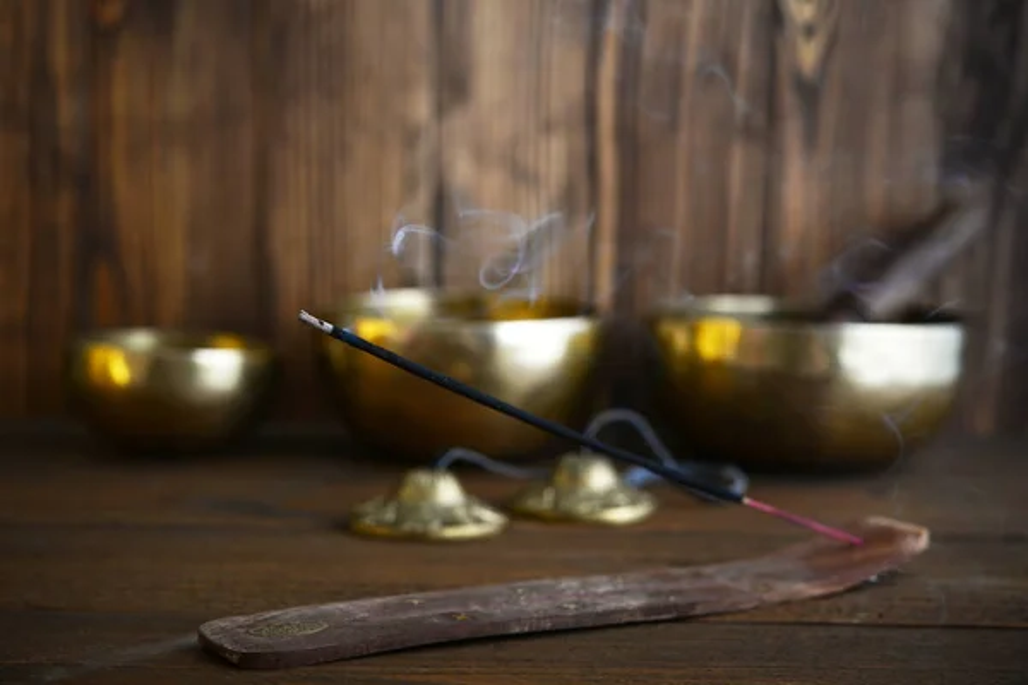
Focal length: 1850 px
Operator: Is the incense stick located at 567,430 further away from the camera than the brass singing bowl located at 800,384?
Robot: No.
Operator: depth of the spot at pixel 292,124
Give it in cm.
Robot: 91.7
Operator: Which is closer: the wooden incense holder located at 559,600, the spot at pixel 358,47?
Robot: wooden incense holder located at 559,600
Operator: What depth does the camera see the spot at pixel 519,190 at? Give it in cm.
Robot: 91.8
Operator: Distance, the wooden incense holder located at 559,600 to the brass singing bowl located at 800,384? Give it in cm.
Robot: 21.6
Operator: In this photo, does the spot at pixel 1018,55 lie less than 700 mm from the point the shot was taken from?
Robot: No.
